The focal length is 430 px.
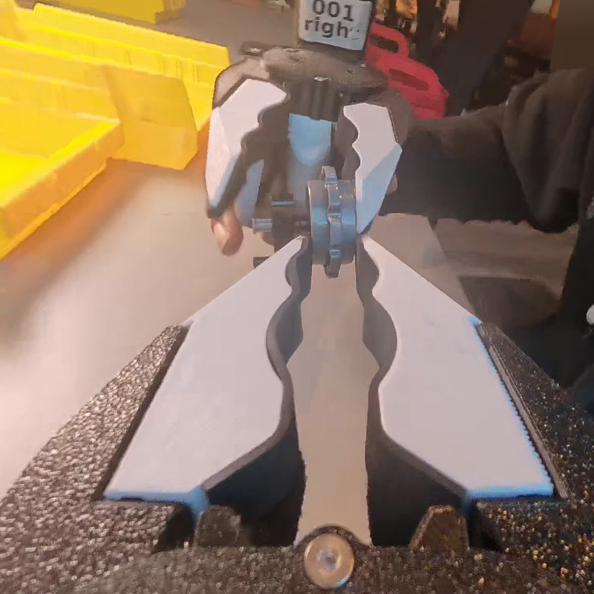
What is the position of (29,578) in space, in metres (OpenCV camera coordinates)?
(-0.033, 0.035, 0.059)

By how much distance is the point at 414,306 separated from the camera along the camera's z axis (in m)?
0.100

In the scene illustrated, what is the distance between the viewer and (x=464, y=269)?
0.459 m

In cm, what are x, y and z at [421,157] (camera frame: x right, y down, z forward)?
(11.3, -12.4, 36.9)

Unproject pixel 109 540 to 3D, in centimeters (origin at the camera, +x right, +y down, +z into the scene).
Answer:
(-2.4, 3.2, 6.1)

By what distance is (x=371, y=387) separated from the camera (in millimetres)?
278

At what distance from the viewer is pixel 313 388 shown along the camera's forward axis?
27.6 cm

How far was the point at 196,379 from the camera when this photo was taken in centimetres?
8.5

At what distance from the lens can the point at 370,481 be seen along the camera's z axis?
0.746 feet

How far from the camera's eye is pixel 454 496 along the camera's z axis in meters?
0.063

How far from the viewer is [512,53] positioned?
3.247 m

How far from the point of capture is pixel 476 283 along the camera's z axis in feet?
1.410
